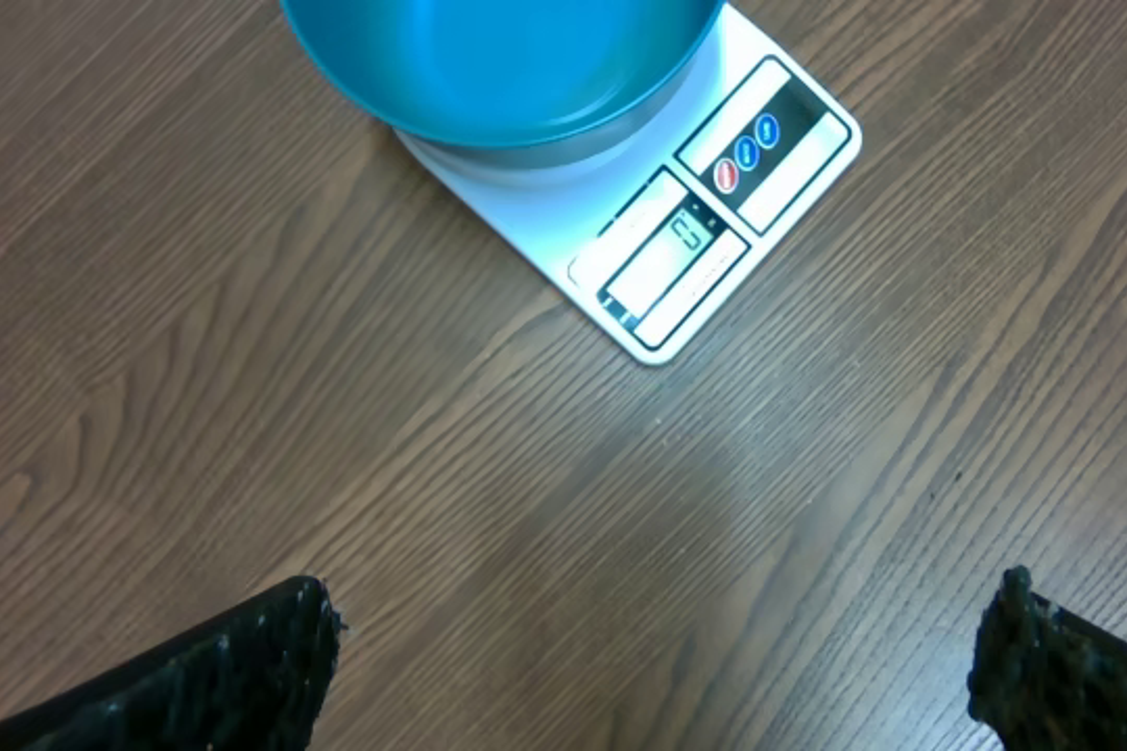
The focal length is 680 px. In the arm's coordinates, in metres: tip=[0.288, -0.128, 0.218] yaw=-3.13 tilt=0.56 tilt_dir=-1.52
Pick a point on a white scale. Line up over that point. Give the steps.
White scale: pixel (648, 226)
Going straight down, the gripper lands at: (676, 500)
Offset right in the picture ≈ -0.014 m
Offset up in the picture ≈ 0.125 m
Picture right, in the arm's axes = (cos(yaw), sin(yaw)) = (cos(-3.13), sin(-3.13)) = (-1.000, -0.012)
Picture up, in the arm's axes = (-sin(yaw), cos(yaw)) = (0.012, -1.000)
Move = offset right × picture right + offset up × picture up = -0.014 × (-1.000, -0.012) + 0.125 × (0.012, -1.000) = (0.015, -0.125) m
New position = tip + move = (0.288, -0.128) + (0.015, -0.125) = (0.303, -0.253) m
Distance to move = √(0.015² + (-0.125)²) = 0.126 m
Already lined up (within 0.02 m)? 0.126 ≥ 0.02, so no
